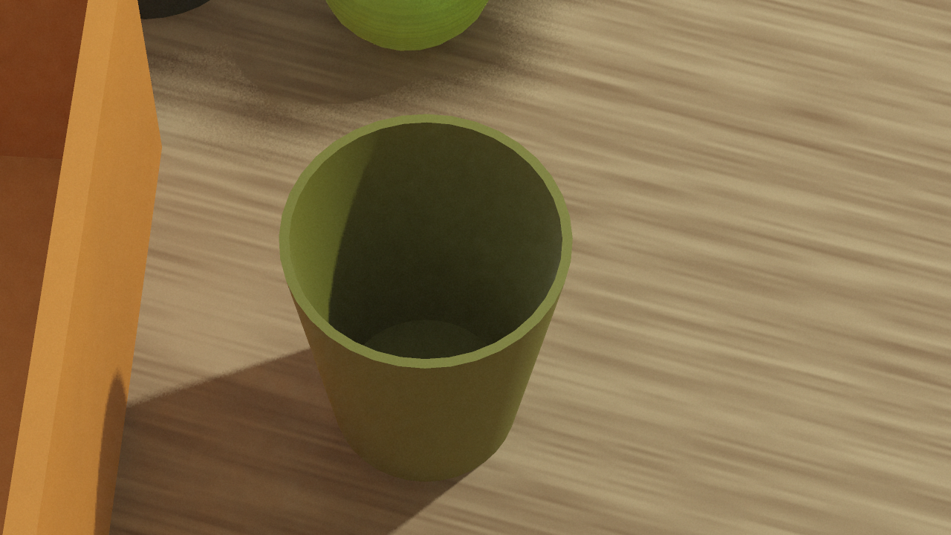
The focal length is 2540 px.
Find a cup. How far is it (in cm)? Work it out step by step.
Pixel: (425, 284)
Edges: (307, 338), (571, 242)
Size in pixels = sqrt((571 - 307)^2 + (338 - 242)^2) = 281 px
Physical size ≈ 8.3 cm
Depth = focal length * physical size / size in pixels = 2540 * 8.3 / 281 = 75.0 cm
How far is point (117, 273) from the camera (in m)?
0.797
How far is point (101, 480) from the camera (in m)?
0.790
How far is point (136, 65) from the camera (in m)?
0.813
